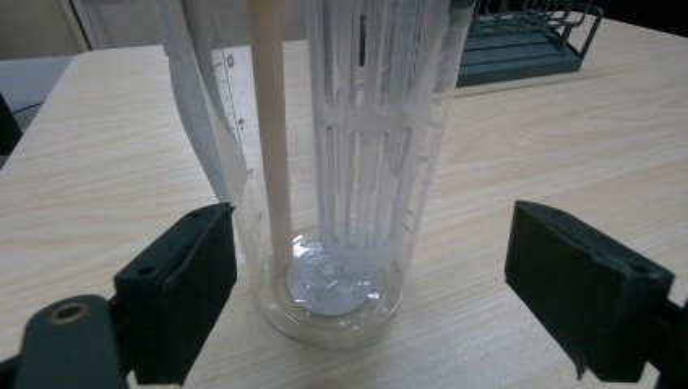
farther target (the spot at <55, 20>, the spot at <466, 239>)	spot at <55, 20>
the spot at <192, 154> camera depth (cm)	24.9
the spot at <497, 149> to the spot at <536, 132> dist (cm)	5.2
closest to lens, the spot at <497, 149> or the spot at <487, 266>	spot at <487, 266>
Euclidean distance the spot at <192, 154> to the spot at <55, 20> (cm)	155.6
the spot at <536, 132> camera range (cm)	28.9
